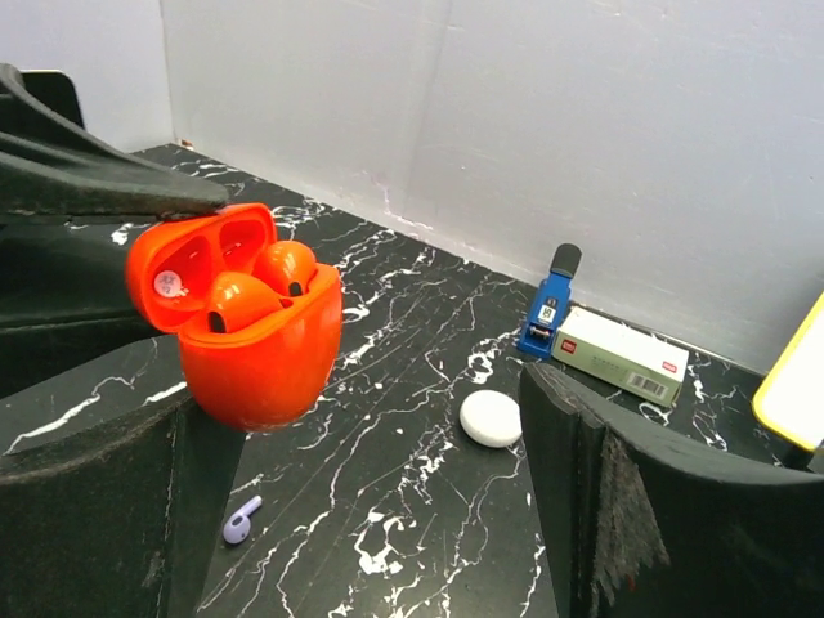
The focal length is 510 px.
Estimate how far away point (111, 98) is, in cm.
66.9
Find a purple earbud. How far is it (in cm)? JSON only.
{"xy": [236, 531], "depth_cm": 28.1}
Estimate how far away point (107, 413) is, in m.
0.341
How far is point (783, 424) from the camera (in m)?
0.413
